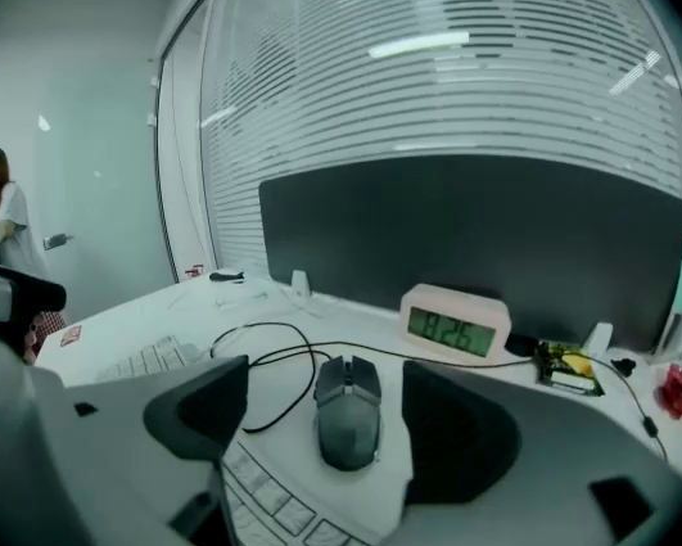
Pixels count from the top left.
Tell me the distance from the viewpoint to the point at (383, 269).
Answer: 30.7 cm
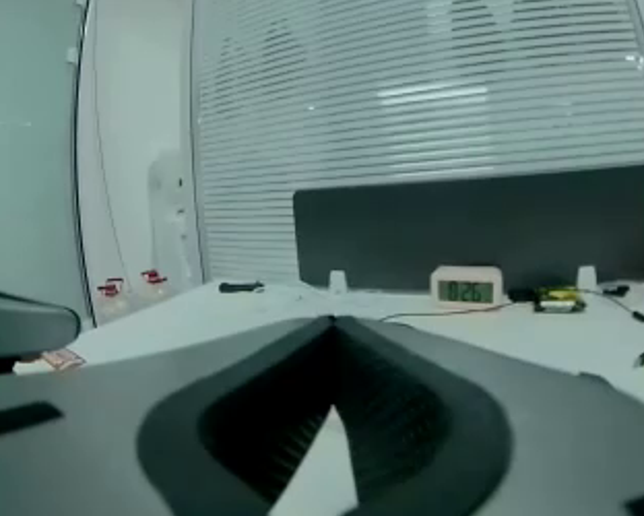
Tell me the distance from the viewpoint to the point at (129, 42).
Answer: 138.9 cm
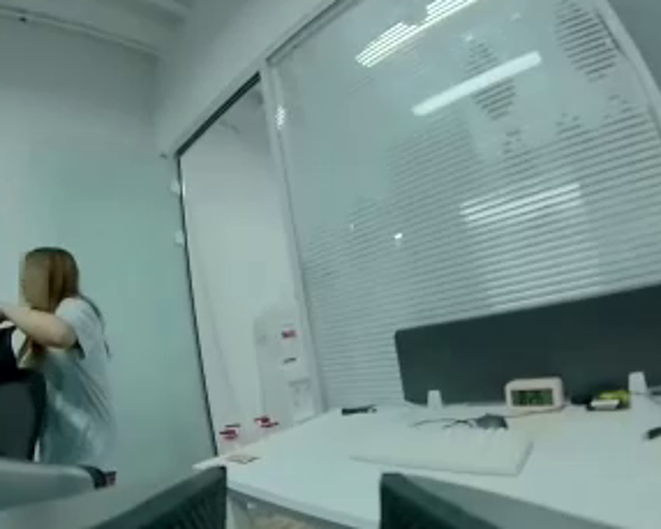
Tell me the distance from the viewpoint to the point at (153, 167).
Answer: 205.4 cm
